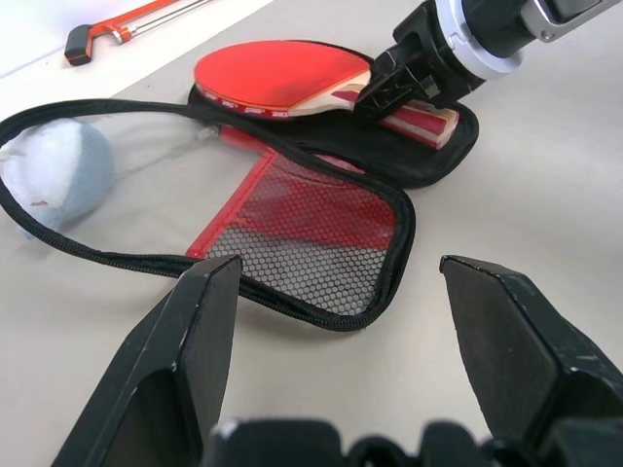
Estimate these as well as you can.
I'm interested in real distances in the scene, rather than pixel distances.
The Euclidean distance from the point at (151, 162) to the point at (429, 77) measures 20.7 cm.
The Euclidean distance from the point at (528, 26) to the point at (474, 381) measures 21.2 cm.
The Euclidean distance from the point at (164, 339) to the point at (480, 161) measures 28.0 cm.
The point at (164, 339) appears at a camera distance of 6.4 cm.
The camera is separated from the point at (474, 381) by 8.5 cm.
